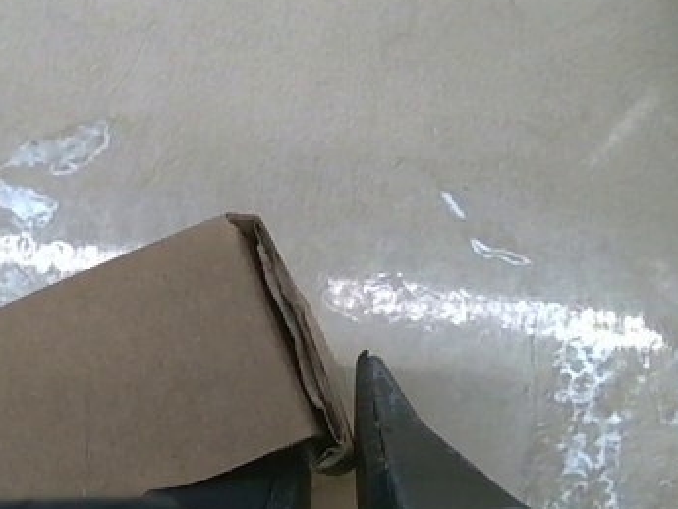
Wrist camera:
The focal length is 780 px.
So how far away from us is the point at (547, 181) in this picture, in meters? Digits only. 0.222
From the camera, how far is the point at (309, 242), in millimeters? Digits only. 225
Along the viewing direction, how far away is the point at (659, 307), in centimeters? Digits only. 21.5
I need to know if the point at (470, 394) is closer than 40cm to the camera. yes
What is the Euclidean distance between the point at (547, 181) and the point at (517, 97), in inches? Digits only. 1.0
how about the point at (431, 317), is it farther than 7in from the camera yes
